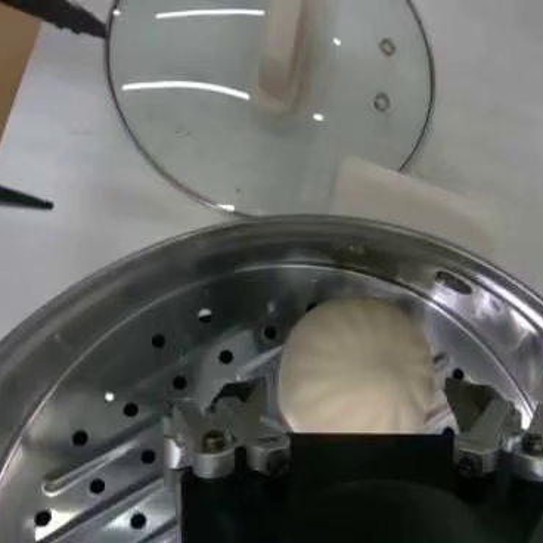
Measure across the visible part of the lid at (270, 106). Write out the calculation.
Actual size ≈ 27.0 cm
Edges: (118, 106), (430, 106)
Size in the image = 430 - 118 = 312 px
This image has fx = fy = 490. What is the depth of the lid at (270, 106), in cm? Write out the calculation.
Depth = focal length * actual size / size in the image = 490 * 27.0 / 312 = 42.4 cm
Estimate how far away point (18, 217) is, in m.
0.371
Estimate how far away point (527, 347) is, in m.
0.239
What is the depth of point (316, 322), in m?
0.247
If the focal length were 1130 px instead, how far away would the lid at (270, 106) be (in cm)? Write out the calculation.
Depth = focal length * actual size / size in the image = 1130 * 27.0 / 312 = 97.8 cm
